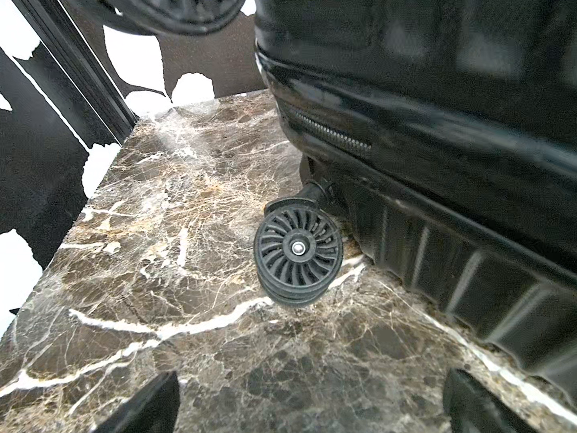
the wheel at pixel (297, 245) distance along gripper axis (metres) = 0.08
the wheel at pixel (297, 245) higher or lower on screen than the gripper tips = higher
